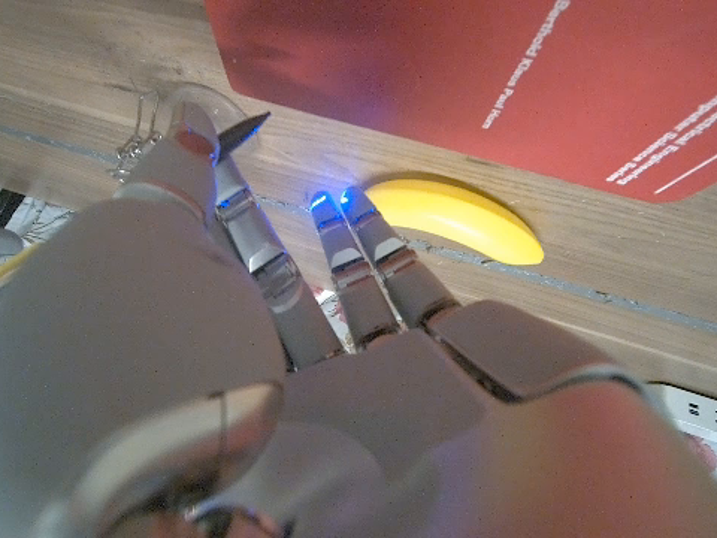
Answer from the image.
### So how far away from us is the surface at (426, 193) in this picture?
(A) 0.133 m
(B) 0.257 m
B

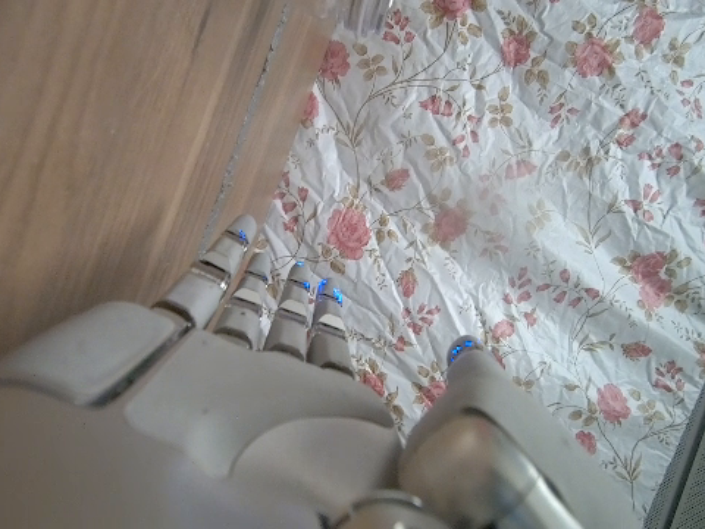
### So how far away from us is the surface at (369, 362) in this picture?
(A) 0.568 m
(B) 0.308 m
A

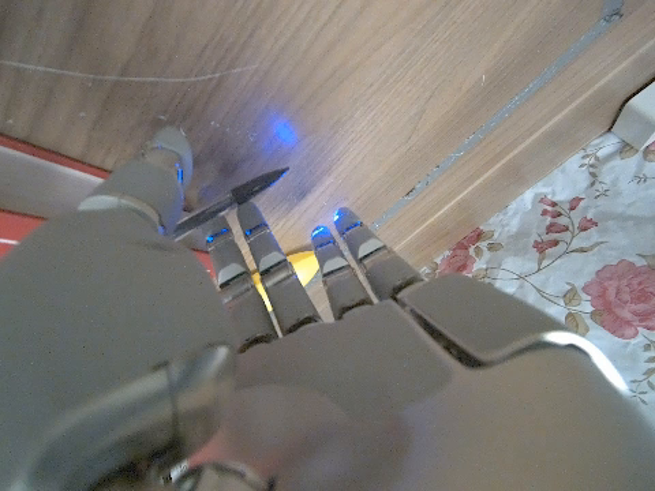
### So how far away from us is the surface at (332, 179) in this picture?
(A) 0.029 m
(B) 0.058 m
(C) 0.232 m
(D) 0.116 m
C

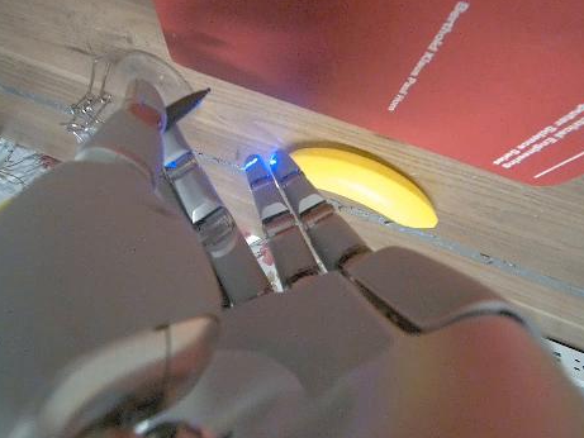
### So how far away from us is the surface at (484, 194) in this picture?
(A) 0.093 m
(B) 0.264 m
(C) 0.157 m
B

